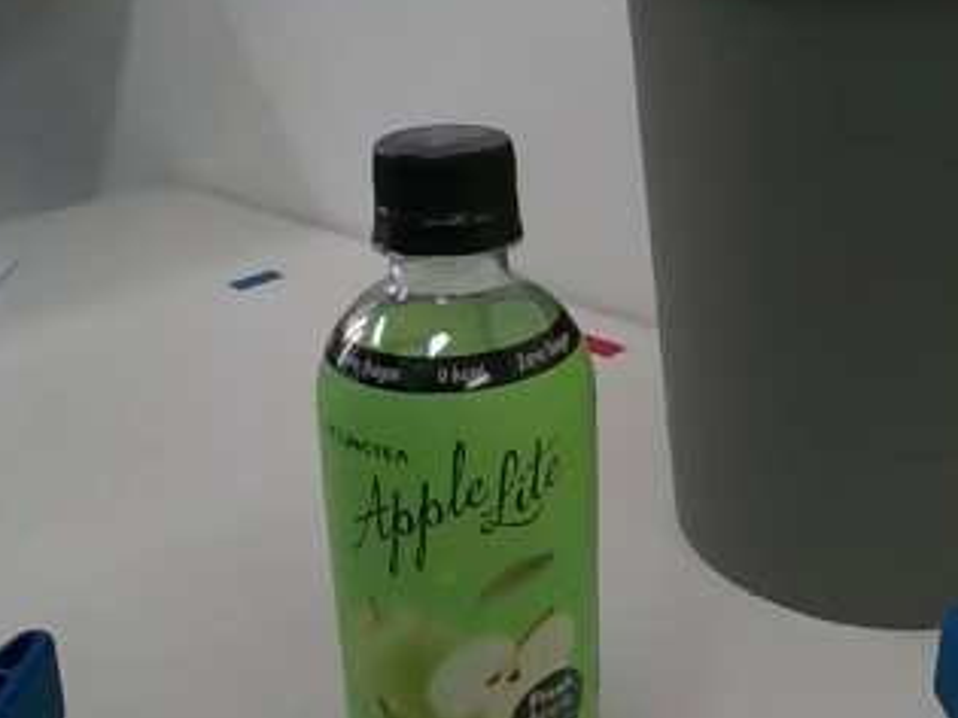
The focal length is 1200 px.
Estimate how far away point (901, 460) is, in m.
0.40
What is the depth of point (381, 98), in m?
0.81
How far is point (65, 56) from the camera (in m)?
1.08
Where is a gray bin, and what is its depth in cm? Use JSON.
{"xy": [916, 244], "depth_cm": 36.4}
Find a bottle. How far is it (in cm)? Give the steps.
Position in the image: (466, 555)
Edge pixels: (329, 549), (597, 549)
Size in pixels = 597 - 329 = 268 px
True size: about 6.1 cm
Distance = focal length * true size / size in pixels = 1200 * 6.1 / 268 = 27.3 cm
